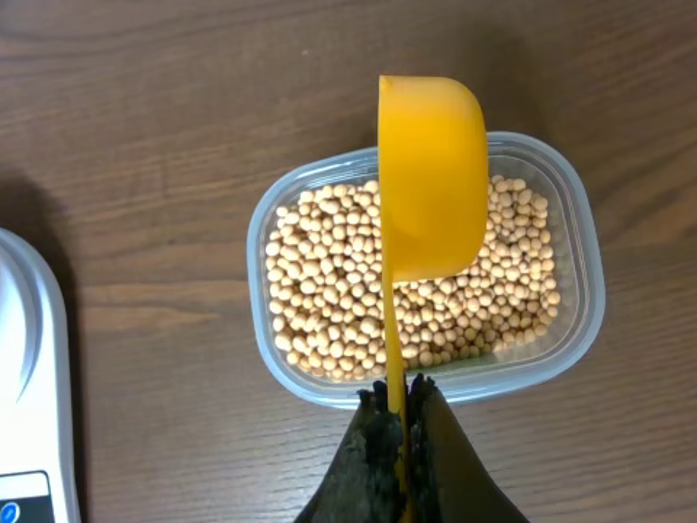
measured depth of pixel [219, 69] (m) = 0.329
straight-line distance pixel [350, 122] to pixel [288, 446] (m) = 0.207
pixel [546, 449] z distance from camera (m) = 0.261
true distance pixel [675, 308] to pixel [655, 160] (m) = 0.089
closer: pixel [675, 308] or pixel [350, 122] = pixel [675, 308]
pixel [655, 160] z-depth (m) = 0.267
